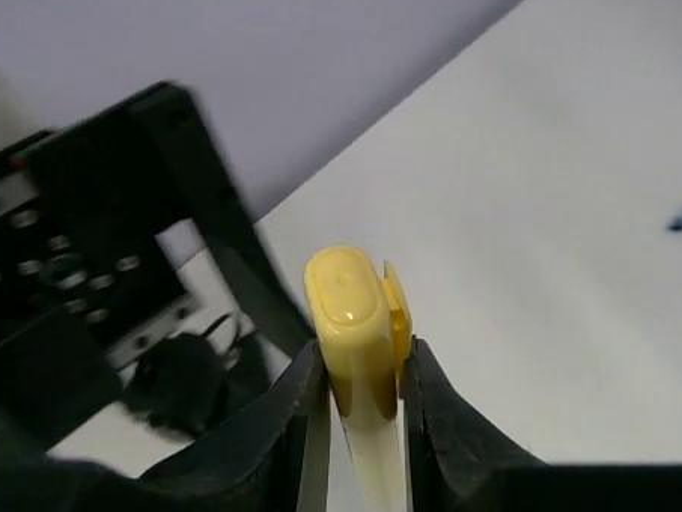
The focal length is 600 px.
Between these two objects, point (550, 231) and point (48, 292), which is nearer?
point (48, 292)

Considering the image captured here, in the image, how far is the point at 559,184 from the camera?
530mm

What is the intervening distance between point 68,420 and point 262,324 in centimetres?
7.7

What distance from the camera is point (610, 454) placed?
39.2cm

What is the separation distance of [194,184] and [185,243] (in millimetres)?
612

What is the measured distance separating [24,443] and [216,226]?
0.298ft

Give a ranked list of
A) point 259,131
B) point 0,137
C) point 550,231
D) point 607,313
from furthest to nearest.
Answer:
point 259,131, point 550,231, point 607,313, point 0,137

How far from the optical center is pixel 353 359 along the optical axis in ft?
0.363

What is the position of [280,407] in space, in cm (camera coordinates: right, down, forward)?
(-1.0, 2.6, 10.1)

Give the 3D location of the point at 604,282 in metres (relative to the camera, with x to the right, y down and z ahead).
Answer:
(0.210, 0.021, 0.457)

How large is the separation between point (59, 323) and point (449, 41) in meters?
0.628

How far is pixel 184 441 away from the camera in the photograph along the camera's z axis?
1.728 feet

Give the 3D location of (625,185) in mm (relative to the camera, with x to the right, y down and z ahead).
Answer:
(241, -60, 488)

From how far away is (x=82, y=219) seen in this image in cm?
21.2

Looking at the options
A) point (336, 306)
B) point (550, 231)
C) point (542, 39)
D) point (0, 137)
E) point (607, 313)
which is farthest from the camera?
point (542, 39)

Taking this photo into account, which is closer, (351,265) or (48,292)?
(351,265)

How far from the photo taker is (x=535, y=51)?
2.074 feet

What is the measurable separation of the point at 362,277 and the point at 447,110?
0.589 m

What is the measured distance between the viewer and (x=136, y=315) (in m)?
0.242

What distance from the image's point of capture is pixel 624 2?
593 mm

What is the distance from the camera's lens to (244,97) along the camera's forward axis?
69.8cm

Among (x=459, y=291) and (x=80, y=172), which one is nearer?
(x=80, y=172)
